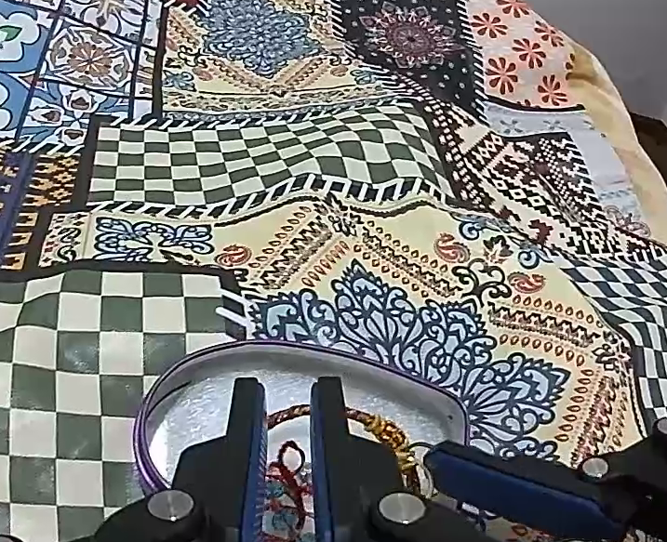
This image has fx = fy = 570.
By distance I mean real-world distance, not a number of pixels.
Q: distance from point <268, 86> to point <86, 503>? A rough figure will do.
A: 33 cm
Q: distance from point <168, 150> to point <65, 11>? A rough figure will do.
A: 16 cm
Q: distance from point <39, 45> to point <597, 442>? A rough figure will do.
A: 39 cm
